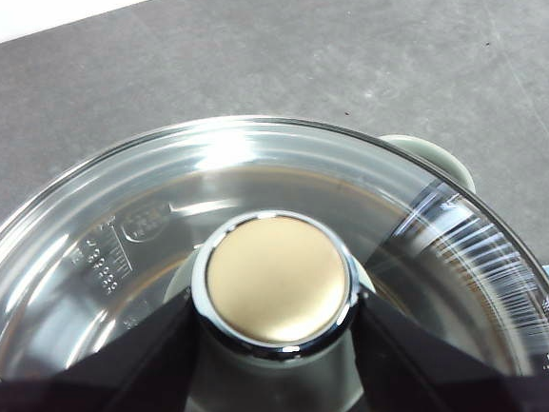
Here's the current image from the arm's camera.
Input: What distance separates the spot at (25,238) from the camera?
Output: 0.188 m
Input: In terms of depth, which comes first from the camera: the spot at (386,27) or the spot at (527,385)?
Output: the spot at (527,385)
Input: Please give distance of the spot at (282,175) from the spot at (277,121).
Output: 0.033 m
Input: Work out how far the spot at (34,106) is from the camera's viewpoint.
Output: 0.430 m
